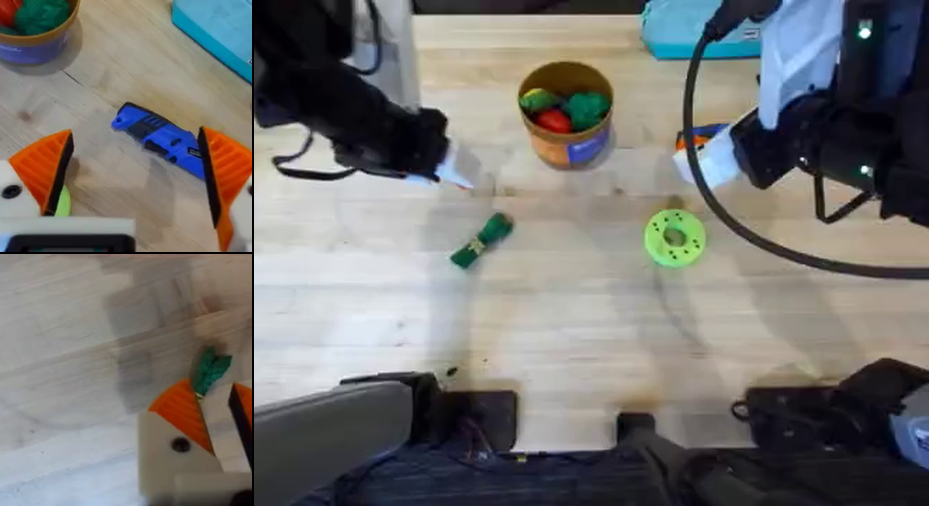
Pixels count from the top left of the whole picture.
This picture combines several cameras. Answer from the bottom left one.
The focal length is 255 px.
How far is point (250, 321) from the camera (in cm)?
29.0
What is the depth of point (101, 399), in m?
0.300
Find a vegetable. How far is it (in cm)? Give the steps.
Position in the image: (211, 371)
Edges: (195, 366), (219, 378)
Size in pixels = sqrt((219 - 195)^2 + (378 - 366)^2) = 27 px
Actual size: about 3.2 cm
Distance from the camera = focal length * actual size / size in pixels = 255 * 3.2 / 27 = 30.2 cm
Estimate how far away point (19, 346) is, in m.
0.266
